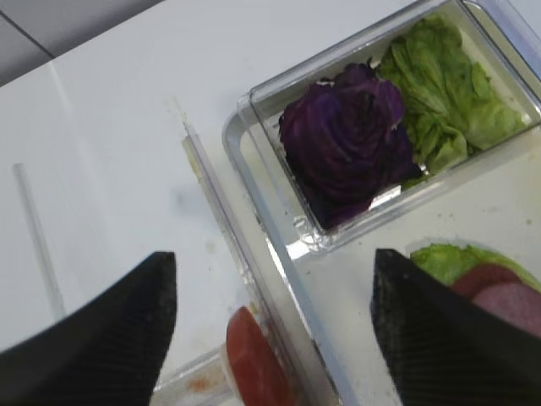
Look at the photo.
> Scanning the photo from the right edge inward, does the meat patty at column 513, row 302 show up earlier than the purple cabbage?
yes
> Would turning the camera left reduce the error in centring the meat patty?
no
